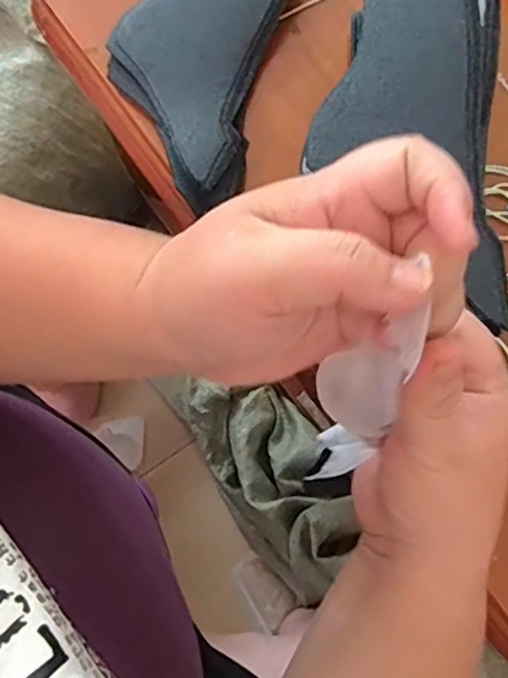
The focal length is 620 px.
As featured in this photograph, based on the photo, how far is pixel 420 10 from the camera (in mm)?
364

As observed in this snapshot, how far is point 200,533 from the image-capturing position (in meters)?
0.789

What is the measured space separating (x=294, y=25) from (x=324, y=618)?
40.1 centimetres

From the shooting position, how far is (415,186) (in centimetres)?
19.3

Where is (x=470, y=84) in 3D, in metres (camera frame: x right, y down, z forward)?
(0.130, -0.153, 0.354)

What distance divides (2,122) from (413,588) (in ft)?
2.016

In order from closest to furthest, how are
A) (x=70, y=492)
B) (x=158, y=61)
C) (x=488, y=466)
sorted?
(x=488, y=466) → (x=70, y=492) → (x=158, y=61)

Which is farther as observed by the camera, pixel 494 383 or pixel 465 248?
pixel 494 383

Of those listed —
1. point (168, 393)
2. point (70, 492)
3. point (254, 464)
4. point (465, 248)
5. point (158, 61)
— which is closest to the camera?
point (465, 248)

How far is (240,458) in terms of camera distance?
67.5 centimetres

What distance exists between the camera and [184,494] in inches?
31.50

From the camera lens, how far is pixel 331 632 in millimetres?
289

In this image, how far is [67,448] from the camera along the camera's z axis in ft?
1.135

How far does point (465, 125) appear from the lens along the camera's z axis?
1.138ft

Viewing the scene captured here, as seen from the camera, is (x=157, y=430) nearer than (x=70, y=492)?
No

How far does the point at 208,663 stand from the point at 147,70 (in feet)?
1.349

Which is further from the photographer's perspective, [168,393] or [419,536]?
[168,393]

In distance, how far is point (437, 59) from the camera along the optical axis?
35.5 cm

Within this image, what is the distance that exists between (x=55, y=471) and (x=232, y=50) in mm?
296

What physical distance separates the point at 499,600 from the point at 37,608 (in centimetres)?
26.4

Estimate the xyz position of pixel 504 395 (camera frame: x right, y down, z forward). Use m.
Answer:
(0.105, 0.024, 0.255)

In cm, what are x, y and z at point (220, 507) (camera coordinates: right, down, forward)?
(-4.0, 20.9, 79.4)

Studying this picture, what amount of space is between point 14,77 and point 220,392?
406mm
